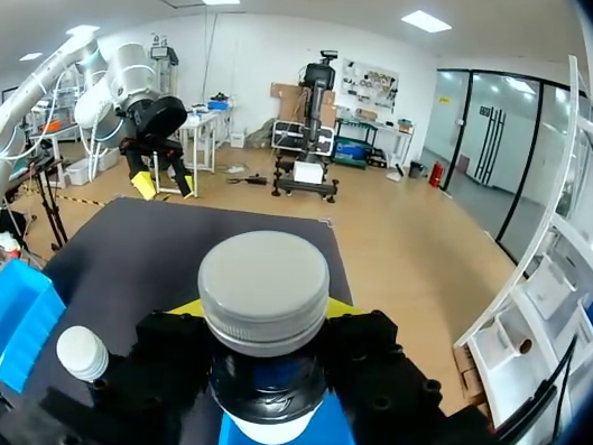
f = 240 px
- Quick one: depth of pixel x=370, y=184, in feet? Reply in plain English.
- Pixel x=370, y=184 sits 10.3 ft from the camera.
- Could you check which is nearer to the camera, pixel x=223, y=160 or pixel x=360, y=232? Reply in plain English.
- Between pixel x=223, y=160 and pixel x=360, y=232, the one closer to the camera is pixel x=360, y=232.
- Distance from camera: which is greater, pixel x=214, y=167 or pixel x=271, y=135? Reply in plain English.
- Given pixel x=214, y=167 and pixel x=271, y=135, the farther one from the lens is pixel x=271, y=135.
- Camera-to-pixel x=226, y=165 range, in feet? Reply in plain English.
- The distance from the camera to pixel x=226, y=165 is 9.9 ft.
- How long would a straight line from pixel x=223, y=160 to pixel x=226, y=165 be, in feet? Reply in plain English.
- Measured point to point, pixel x=223, y=160 and pixel x=226, y=165 are 0.6 ft apart.
